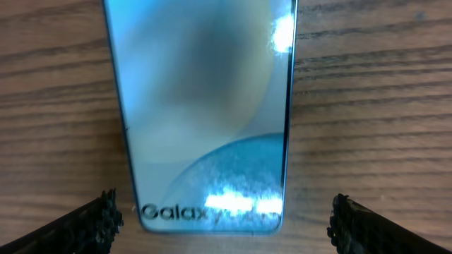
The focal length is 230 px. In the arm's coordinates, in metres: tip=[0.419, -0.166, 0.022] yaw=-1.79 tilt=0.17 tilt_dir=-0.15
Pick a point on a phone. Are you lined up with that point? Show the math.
Phone: pixel (203, 53)
Going straight down, the gripper lands at: (225, 186)
Gap right in the picture ≈ -0.010 m
Gap up in the picture ≈ 0.061 m
Picture right, in the arm's axes = (cos(yaw), sin(yaw)) = (cos(-1.79), sin(-1.79)) = (-0.217, -0.976)
Picture up, in the arm's axes = (-sin(yaw), cos(yaw)) = (0.976, -0.217)
Move = gap right × picture right + gap up × picture up = -0.010 × (-0.217, -0.976) + 0.061 × (0.976, -0.217) = (0.062, -0.003) m
New position = tip + move = (0.419, -0.166) + (0.062, -0.003) = (0.481, -0.169) m
Length of the move = √(0.062² + (-0.003)²) = 0.062 m
Lined up (within 0.02 m)? 0.062 ≥ 0.02, so no
